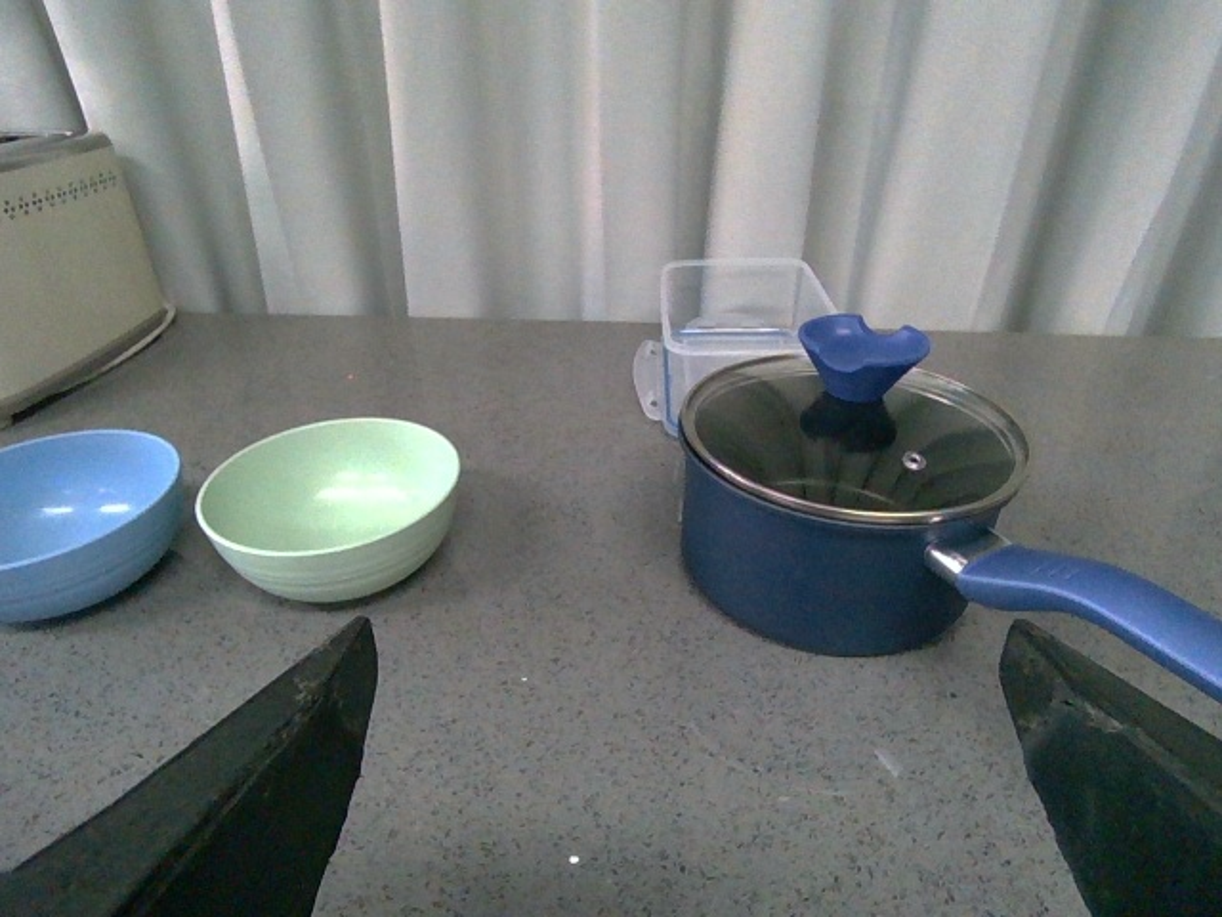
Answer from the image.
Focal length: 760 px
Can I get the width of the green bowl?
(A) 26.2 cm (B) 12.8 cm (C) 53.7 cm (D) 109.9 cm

(B) 12.8 cm

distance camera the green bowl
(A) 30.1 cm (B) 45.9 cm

(B) 45.9 cm

